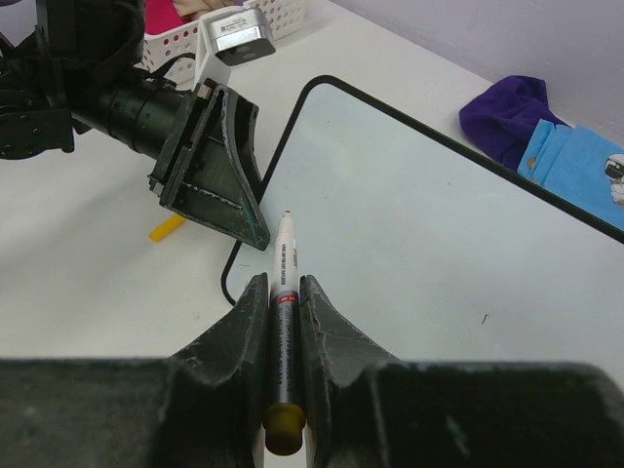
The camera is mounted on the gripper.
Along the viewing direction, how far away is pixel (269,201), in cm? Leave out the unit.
33.7
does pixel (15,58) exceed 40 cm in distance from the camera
no
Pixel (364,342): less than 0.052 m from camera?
no
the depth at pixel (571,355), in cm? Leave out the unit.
25.1
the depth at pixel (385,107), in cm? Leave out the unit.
28.3
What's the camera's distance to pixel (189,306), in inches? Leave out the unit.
15.4
